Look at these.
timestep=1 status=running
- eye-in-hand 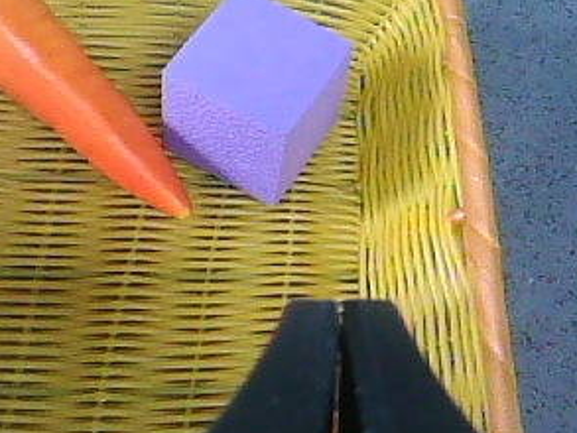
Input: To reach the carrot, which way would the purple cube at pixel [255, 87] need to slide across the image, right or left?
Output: Left
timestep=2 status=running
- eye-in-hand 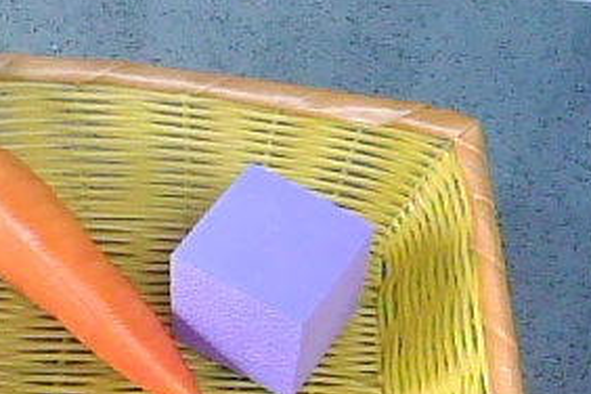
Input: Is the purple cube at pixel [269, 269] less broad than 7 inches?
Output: Yes
